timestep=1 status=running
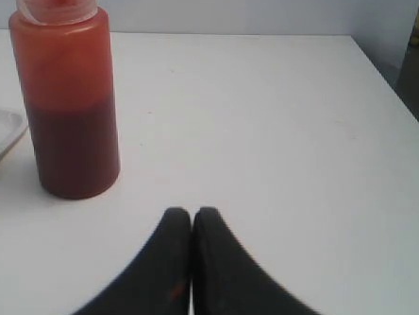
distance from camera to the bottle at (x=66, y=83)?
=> 31.6 cm
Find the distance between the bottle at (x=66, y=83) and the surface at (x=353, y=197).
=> 25.2 cm
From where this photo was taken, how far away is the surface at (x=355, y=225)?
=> 37.7 cm
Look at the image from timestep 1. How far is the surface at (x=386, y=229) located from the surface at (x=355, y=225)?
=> 2.3 cm
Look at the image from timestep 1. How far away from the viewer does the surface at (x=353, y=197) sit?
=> 40.4 cm
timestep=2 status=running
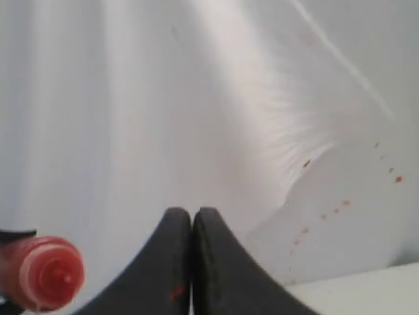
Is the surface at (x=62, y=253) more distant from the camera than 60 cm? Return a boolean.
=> false
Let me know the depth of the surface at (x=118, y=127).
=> 72.2 cm
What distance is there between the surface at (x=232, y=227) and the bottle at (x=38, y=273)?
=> 33.4 cm
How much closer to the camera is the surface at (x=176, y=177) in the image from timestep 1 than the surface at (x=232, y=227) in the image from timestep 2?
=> 30.2 cm
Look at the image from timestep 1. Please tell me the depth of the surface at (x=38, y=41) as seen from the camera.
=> 29.3 cm
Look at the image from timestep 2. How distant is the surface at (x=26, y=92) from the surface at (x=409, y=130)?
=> 58.5 cm
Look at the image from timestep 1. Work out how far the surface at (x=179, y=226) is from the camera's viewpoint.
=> 10.4 cm
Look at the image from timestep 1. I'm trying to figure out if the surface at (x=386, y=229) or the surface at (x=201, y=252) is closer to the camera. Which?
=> the surface at (x=201, y=252)
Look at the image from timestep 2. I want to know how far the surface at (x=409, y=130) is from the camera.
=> 63.7 cm
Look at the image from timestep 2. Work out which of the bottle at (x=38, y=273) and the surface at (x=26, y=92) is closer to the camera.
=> the bottle at (x=38, y=273)
